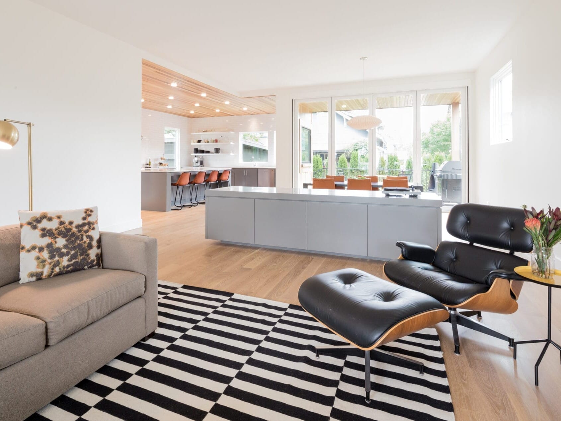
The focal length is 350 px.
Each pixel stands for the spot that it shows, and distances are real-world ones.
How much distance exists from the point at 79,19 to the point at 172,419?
508cm

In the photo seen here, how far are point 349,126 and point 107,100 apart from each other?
520 centimetres

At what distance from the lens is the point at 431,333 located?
7.29ft

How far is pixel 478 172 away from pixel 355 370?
6705 millimetres

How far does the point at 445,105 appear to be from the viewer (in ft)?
24.9

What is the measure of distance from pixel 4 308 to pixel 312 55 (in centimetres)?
586

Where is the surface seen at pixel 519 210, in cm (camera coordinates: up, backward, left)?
(0, -226, -157)

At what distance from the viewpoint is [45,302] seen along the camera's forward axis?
1580mm

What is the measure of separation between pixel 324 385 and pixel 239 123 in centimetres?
1119

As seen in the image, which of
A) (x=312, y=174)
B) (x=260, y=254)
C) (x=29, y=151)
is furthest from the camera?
(x=312, y=174)

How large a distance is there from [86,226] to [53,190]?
290 cm

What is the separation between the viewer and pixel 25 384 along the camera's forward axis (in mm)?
1377

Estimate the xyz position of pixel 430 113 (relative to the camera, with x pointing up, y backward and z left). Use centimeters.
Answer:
(216, -767, -333)

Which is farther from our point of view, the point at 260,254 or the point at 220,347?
the point at 260,254

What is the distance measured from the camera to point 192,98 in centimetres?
890

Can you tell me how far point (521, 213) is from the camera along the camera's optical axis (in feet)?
7.31

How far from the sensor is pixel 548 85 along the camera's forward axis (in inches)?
147

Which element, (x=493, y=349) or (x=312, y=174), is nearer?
(x=493, y=349)

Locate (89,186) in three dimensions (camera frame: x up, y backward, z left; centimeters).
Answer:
(35, -491, 272)

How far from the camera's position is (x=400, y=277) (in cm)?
223

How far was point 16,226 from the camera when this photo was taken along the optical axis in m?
2.00

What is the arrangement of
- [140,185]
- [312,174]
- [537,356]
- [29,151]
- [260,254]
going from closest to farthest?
1. [537,356]
2. [29,151]
3. [260,254]
4. [140,185]
5. [312,174]

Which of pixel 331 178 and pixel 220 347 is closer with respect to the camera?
pixel 220 347
